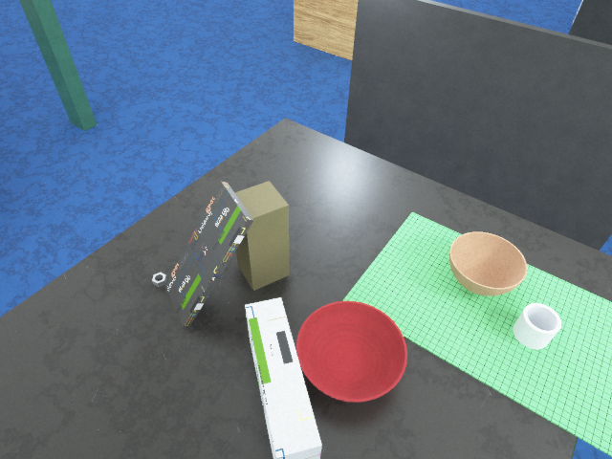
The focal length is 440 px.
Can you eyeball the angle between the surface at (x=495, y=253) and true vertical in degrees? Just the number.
30
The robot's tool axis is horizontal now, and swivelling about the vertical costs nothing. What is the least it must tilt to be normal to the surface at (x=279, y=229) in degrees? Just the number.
0
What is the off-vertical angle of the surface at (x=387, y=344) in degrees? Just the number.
41
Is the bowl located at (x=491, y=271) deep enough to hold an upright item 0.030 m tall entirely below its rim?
Yes.
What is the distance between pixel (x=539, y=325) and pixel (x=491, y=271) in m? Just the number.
0.108
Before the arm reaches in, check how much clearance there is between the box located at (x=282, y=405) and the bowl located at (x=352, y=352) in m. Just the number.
0.006
